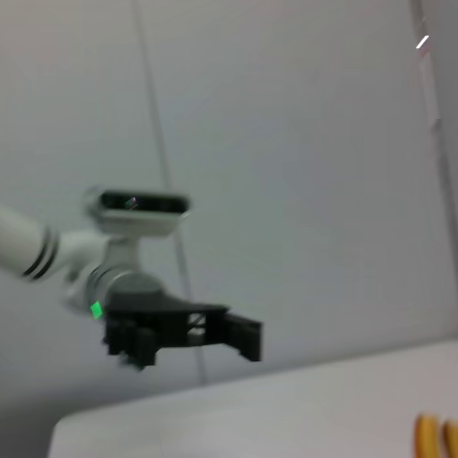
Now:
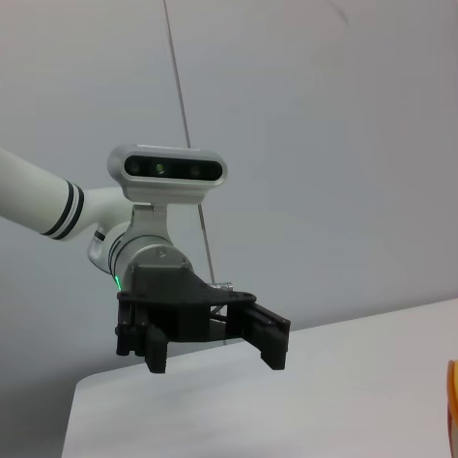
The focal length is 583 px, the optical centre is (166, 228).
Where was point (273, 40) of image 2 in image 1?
[253, 92]
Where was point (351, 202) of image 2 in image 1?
[326, 250]
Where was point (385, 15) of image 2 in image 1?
[359, 72]
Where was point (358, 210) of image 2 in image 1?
[334, 257]
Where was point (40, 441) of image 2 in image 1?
out of view
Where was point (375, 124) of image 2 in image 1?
[349, 175]
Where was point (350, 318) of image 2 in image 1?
[325, 364]
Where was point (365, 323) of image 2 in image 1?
[340, 370]
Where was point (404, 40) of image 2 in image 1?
[377, 96]
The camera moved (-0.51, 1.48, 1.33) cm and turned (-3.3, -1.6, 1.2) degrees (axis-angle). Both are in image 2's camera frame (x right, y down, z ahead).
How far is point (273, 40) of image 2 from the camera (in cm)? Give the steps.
Match in image 1: (253, 92)
Lens distortion: small
With the camera's turn undone = (253, 92) rotated by (3.3, 1.6, -1.2) degrees = (268, 53)
Shift in y = 53 - 40 = 13 px
Pixels from centre = 53 - 228 = -175 px
Depth = (focal length * move down - pixels from centre * move ahead) / shift = (583 * 1.48 - (-175) * 1.33) / 13 = (862.84 - (-232.75)) / 13 = 1095.59 / 13 = 84.3 cm
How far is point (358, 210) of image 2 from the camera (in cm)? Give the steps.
Match in image 1: (334, 257)
Lens distortion: small
With the camera's turn undone = (334, 257) rotated by (3.3, 1.6, -1.2) degrees = (352, 220)
Shift in y = 220 - 210 = 10 px
Pixels from centre = 220 - 228 = -8 px
Depth = (focal length * move down - pixels from centre * move ahead) / shift = (583 * 1.48 - (-8) * 1.33) / 10 = (862.84 - (-10.64)) / 10 = 873.48 / 10 = 87.3 cm
